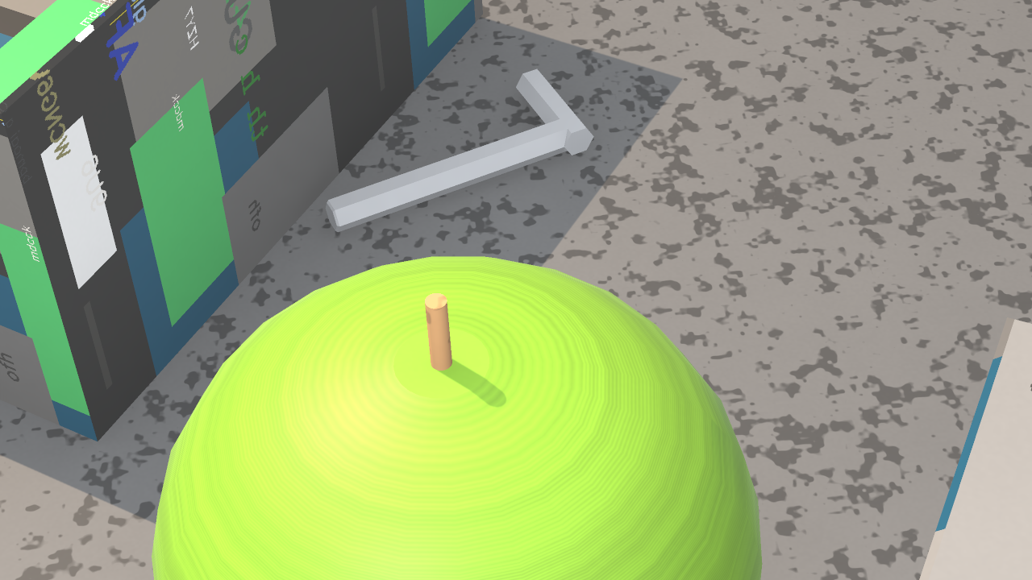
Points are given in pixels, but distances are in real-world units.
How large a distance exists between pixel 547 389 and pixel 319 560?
32mm

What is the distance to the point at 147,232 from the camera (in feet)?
0.980

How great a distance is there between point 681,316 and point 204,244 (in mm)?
82

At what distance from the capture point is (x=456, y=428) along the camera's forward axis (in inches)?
8.34

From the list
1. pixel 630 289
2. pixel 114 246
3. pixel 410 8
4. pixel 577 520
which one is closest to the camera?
pixel 577 520

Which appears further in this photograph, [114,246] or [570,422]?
[114,246]

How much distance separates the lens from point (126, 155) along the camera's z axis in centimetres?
28.7

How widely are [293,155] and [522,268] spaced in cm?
10.6

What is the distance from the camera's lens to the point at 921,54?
0.371 meters

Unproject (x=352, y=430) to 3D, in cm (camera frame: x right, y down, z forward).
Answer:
(-1.9, 1.6, 21.3)

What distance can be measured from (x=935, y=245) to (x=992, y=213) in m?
0.014

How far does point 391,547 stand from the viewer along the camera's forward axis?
0.677 feet

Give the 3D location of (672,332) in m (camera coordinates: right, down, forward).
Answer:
(0.027, 0.007, 0.320)

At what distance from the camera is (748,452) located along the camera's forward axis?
30.0 centimetres

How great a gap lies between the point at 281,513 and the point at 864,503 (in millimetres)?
114

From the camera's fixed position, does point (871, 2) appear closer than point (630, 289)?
No

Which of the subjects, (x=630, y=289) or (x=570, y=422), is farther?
(x=630, y=289)

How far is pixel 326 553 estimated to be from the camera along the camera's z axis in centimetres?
20.8

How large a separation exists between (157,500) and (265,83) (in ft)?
0.237

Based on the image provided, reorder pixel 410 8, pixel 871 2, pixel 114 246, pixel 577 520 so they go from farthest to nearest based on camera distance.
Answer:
1. pixel 871 2
2. pixel 410 8
3. pixel 114 246
4. pixel 577 520

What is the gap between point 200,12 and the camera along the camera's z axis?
29.2 centimetres

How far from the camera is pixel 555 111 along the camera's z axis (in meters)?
0.354

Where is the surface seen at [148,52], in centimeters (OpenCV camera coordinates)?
(-5.5, -3.6, 28.3)
